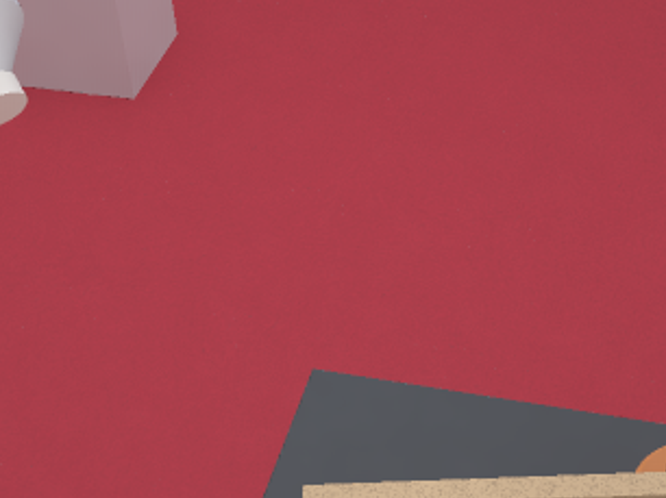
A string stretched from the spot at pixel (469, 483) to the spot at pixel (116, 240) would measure 1.79 m.
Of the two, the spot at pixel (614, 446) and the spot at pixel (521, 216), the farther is the spot at pixel (521, 216).
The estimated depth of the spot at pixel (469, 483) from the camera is 0.61 m.
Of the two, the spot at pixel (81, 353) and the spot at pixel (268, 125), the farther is the spot at pixel (268, 125).
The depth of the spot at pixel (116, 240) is 2.34 m.
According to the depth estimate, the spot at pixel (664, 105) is 2.55 m from the camera.
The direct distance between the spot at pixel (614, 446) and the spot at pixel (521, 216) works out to 1.44 m.
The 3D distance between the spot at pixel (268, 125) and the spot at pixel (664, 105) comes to 0.78 m.
